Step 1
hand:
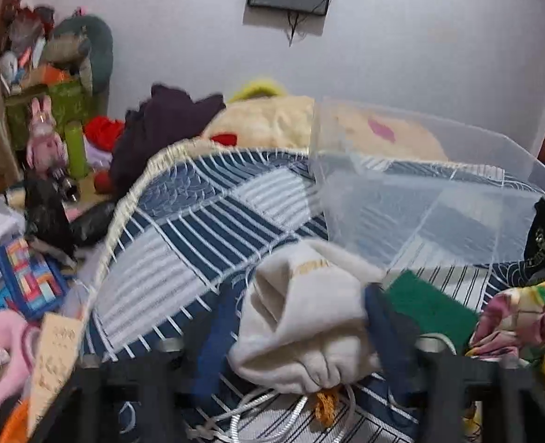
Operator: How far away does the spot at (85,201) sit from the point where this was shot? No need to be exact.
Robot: 65 cm
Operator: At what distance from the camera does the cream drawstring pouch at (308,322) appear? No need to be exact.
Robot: 10 cm
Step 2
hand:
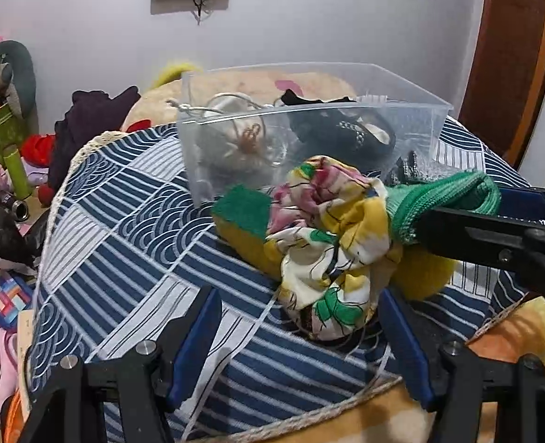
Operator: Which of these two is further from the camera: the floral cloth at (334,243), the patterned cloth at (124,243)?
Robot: The patterned cloth
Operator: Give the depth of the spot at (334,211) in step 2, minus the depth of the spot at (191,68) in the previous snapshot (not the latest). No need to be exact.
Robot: -122 cm
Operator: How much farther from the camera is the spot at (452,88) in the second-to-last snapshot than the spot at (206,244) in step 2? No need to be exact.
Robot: 116 cm
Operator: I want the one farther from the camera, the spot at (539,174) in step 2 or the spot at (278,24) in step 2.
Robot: The spot at (278,24) in step 2
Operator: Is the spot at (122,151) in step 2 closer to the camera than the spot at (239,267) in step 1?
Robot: No
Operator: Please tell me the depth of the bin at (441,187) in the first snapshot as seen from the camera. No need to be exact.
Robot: 14 cm
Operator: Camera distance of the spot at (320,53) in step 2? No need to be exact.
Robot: 149 cm
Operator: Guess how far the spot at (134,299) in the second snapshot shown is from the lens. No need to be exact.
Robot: 17 cm
